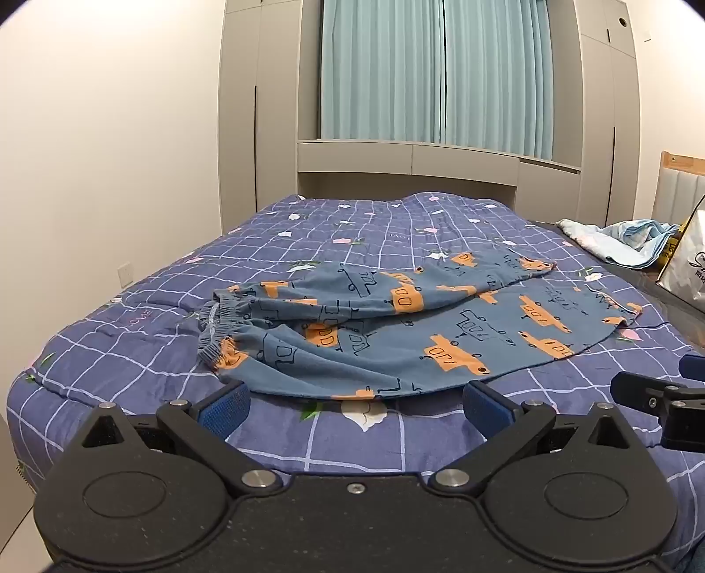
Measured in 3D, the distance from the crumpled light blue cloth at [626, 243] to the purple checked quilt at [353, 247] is 113.8 cm.
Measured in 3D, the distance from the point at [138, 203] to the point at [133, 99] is 52.7 cm.
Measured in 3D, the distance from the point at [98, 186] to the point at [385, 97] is 196.3 cm.
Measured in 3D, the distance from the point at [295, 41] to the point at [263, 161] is 83.9 cm.
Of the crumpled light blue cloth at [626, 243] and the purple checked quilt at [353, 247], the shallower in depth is the purple checked quilt.
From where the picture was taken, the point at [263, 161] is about 190.4 cm away.
